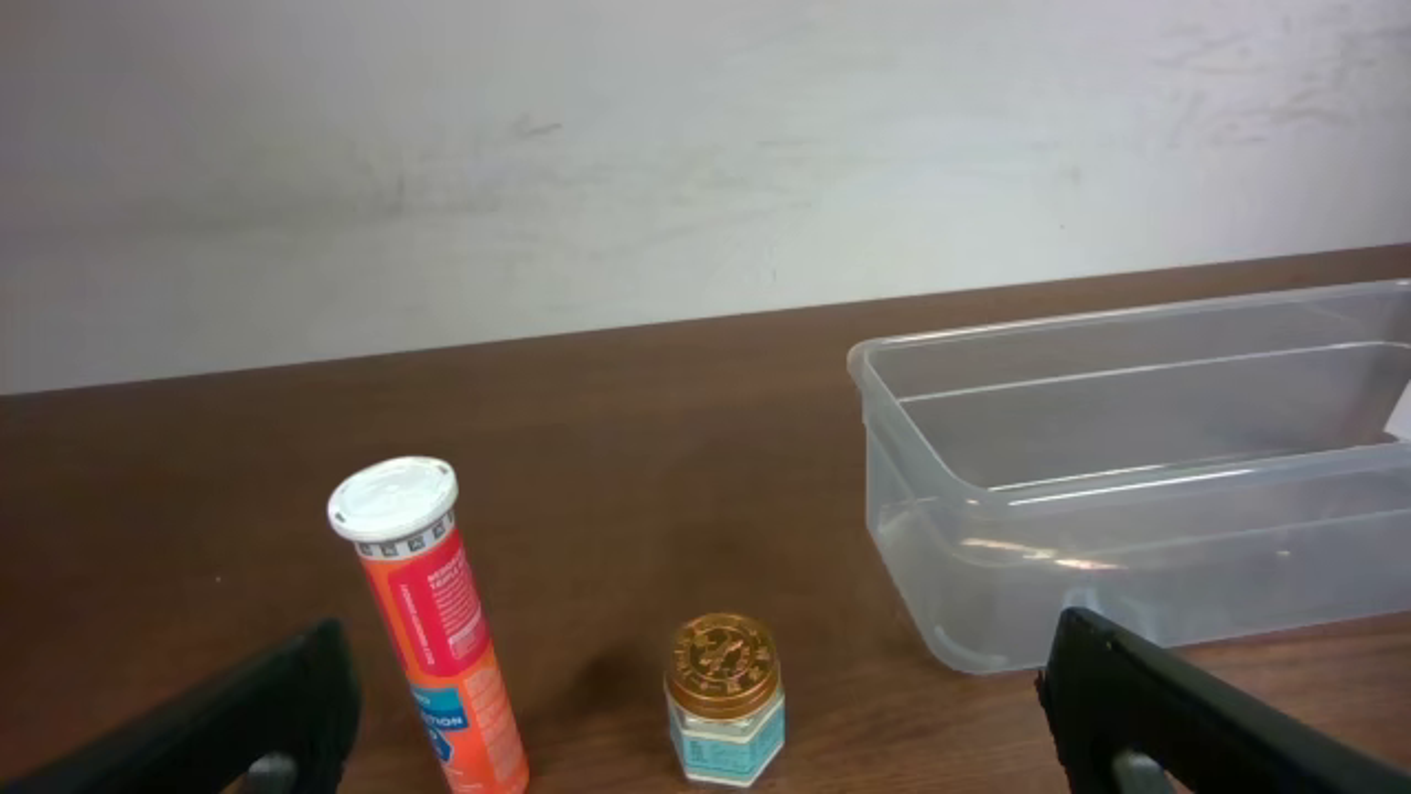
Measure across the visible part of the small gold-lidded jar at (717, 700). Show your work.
Real size ≈ 3.8 cm
Opposite edges: (669, 704), (782, 696)
Size in pixels = √((782 - 669)² + (704 - 696)²) = 113 px
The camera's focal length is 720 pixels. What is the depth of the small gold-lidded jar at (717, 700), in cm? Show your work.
Depth = focal length × real size / size in pixels = 720 × 3.8 / 113 = 24.2 cm
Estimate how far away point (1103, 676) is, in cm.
8.2
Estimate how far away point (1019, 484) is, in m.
0.40
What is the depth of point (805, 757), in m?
0.27
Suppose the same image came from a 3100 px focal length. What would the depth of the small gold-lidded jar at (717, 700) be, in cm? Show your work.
Depth = focal length × real size / size in pixels = 3100 × 3.8 / 113 = 104.2 cm
